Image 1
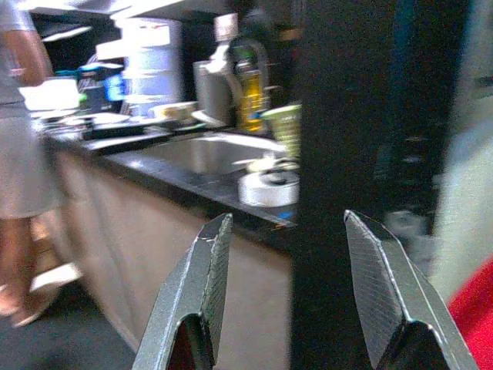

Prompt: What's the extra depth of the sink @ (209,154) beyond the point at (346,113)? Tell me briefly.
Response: 0.740 meters farther.

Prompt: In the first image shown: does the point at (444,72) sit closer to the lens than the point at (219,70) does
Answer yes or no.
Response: yes

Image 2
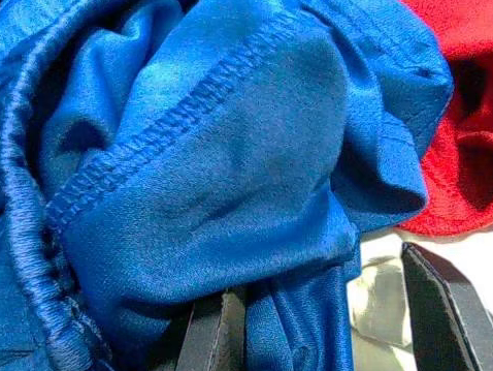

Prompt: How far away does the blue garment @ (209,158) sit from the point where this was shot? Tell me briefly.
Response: Close to 0.074 meters.

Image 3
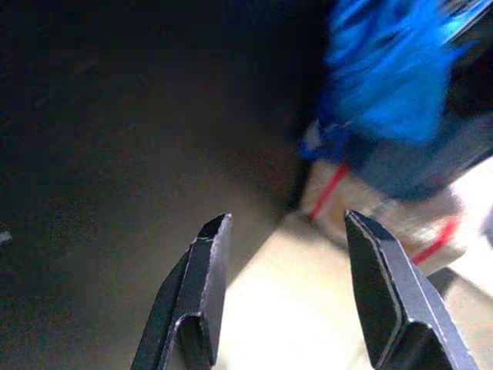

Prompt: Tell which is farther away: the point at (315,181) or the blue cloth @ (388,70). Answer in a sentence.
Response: That's the point at (315,181).

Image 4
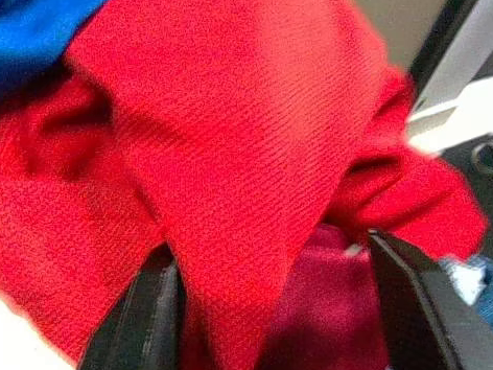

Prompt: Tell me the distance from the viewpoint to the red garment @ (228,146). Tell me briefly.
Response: About 0.093 meters.

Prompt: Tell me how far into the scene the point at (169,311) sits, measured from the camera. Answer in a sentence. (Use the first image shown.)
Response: Its depth is about 0.069 meters.

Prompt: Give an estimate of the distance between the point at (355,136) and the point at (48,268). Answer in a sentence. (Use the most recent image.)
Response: It's about 0.089 meters.

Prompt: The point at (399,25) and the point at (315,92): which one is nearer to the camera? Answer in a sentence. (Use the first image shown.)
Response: It's the point at (399,25).

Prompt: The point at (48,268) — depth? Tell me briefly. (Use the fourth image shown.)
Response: 0.097 meters or so.

